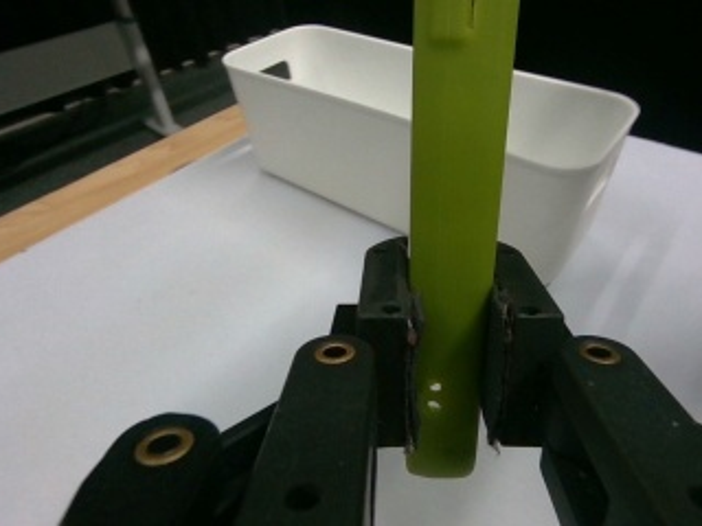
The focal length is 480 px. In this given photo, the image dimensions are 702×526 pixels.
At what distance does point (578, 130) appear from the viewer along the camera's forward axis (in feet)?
0.960

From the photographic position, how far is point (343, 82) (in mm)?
407

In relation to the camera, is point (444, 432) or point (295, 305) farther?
point (295, 305)

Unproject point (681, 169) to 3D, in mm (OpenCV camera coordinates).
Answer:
(274, -78, 370)

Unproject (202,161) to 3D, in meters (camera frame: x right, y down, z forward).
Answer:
(-0.130, -0.090, 0.435)

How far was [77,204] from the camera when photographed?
43.9 cm

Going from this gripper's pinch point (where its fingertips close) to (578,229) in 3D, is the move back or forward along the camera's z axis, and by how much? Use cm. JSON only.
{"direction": "forward", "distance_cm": 15.1}

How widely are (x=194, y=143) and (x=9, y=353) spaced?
0.907 ft

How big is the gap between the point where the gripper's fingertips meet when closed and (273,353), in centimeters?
18.0

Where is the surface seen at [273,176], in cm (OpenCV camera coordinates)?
(-6.4, -7.2, 40.6)

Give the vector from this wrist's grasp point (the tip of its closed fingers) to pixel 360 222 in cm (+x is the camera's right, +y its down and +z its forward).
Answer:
(-1.2, -3.7, 23.9)

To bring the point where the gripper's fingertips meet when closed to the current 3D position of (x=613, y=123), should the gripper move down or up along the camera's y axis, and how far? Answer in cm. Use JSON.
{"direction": "up", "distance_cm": 9.1}

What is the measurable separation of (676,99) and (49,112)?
82.58 inches

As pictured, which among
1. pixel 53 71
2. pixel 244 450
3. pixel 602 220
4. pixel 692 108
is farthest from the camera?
pixel 53 71

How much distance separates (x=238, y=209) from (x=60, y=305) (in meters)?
0.133

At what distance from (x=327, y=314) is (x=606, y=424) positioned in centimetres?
24.1

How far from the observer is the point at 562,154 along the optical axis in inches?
12.10

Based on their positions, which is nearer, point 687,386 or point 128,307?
point 687,386

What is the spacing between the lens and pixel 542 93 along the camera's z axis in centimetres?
29.7

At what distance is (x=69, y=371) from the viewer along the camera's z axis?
0.280 m

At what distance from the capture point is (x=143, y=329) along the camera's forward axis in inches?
11.71

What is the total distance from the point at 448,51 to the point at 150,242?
32.7cm

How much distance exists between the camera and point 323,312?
0.293 meters

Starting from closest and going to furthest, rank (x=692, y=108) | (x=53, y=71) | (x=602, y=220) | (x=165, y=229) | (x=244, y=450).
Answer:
(x=244, y=450) < (x=602, y=220) < (x=165, y=229) < (x=692, y=108) < (x=53, y=71)

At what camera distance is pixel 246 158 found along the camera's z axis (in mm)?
429

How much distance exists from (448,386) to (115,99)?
2.308 meters

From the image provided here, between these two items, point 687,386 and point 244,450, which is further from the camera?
point 687,386
